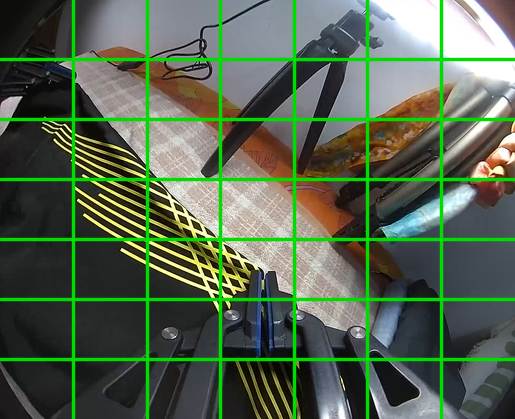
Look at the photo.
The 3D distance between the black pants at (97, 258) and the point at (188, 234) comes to 6.8cm.
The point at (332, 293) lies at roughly 17.7cm from the camera.
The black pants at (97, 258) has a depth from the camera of 9.4cm.
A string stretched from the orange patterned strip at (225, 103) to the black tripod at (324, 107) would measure 15.7cm.
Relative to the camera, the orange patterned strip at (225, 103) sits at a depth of 25.3cm.
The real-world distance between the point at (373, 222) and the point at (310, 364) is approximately 15.5cm.
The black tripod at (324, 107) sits 16.3cm from the camera.
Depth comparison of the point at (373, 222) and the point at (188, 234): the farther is the point at (373, 222).
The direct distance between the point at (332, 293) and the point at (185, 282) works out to 13.7cm.
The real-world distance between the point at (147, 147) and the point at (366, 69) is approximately 23.7cm.
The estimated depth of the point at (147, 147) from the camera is 15.6cm.
